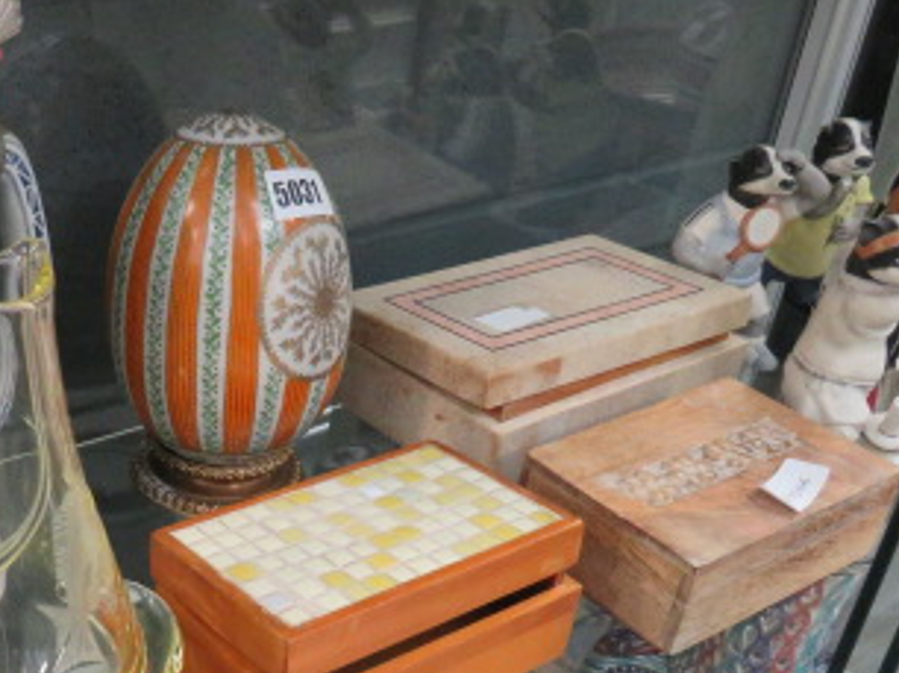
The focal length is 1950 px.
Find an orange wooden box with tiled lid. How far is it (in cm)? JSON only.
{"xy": [365, 600], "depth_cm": 61.2}
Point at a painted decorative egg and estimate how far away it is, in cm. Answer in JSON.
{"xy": [227, 310], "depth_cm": 68.6}
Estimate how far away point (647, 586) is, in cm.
71.7
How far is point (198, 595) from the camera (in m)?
0.626
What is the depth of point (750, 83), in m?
1.013
